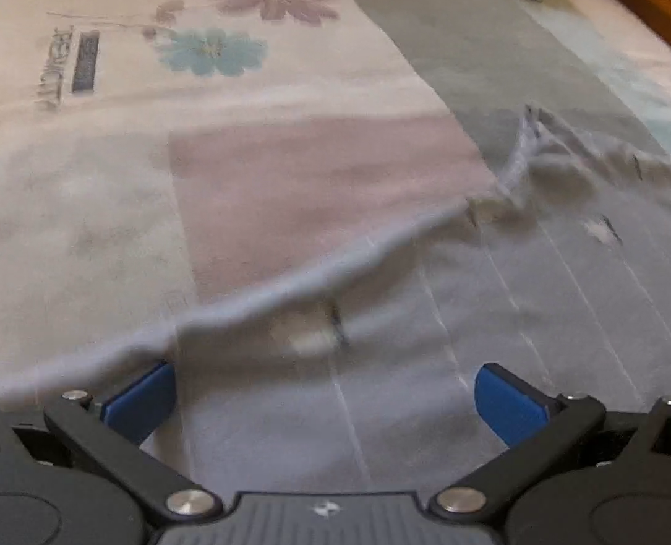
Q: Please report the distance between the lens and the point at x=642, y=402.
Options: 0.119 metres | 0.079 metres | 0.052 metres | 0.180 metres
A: 0.180 metres
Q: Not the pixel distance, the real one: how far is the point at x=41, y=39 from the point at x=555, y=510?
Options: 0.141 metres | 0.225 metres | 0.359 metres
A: 0.359 metres
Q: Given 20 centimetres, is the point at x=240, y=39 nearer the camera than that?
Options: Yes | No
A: No
